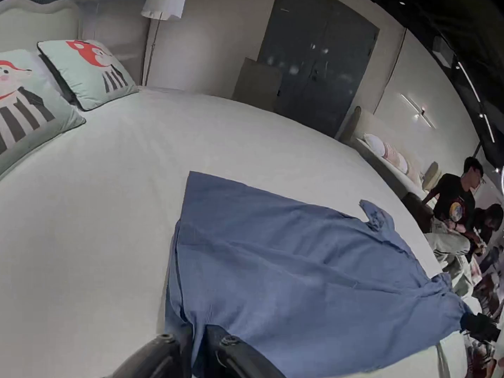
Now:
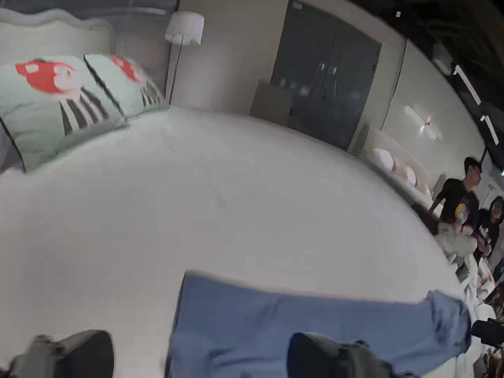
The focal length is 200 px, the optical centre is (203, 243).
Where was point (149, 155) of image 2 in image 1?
[93, 173]
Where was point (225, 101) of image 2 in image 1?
[207, 79]
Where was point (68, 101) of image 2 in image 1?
[2, 110]
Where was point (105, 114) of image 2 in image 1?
[48, 115]
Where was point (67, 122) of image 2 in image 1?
[0, 138]
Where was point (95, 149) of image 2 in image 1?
[34, 168]
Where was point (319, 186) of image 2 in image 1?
[314, 202]
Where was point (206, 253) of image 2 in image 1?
hidden
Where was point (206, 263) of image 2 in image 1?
out of view
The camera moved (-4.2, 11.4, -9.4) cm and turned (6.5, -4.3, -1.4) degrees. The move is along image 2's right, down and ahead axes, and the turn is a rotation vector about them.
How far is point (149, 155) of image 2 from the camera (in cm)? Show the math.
Same point in image 1: (93, 173)
Lens distortion: too large to triangulate
Depth ≈ 42.6 cm
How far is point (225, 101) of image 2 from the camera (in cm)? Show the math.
Same point in image 1: (207, 79)
Lens distortion: too large to triangulate
Depth ≈ 221.9 cm
